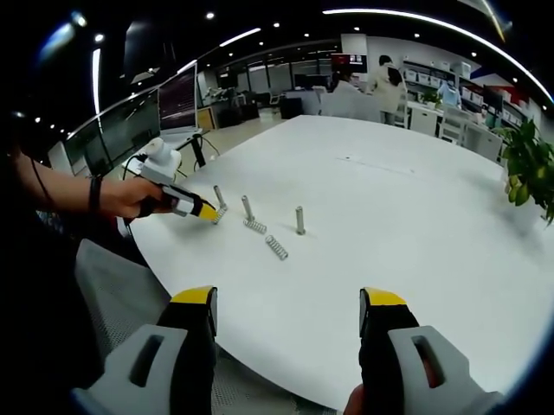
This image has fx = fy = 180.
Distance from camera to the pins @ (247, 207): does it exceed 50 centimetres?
No
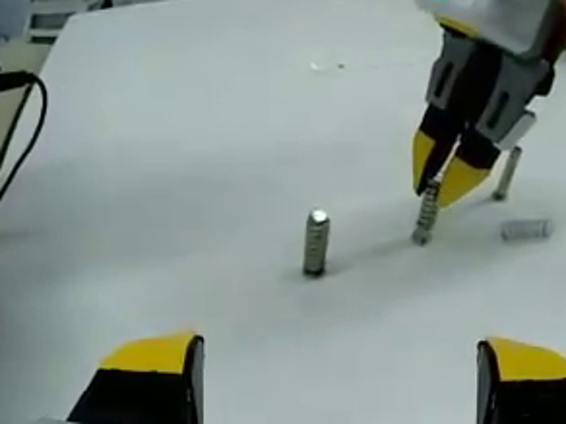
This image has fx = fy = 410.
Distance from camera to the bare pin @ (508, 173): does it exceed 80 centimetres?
No
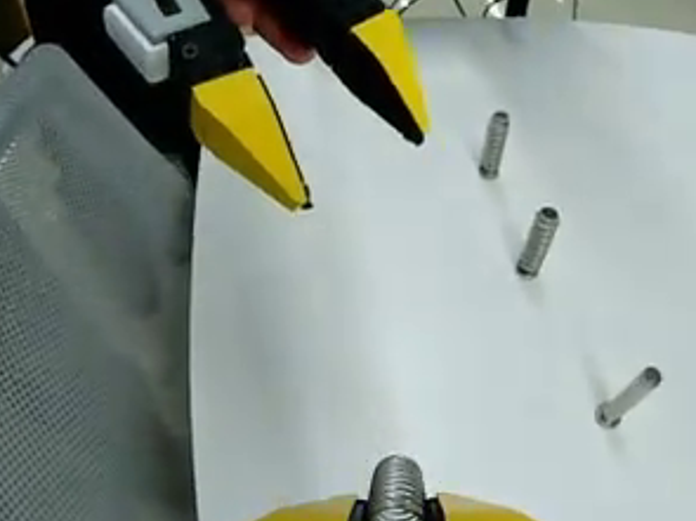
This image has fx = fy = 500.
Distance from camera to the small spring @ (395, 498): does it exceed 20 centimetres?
No
